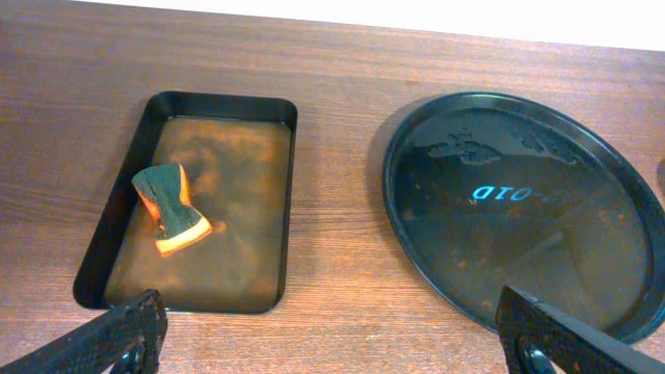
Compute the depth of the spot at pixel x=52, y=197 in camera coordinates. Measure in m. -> ~0.375 metres
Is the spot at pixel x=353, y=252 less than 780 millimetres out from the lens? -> yes
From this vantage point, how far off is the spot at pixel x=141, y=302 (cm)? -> ~8.5 centimetres
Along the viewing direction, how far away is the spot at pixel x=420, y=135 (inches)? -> ~18.9 inches
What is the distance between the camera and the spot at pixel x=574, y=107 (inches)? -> ~21.9 inches
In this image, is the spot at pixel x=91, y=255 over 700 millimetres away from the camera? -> no
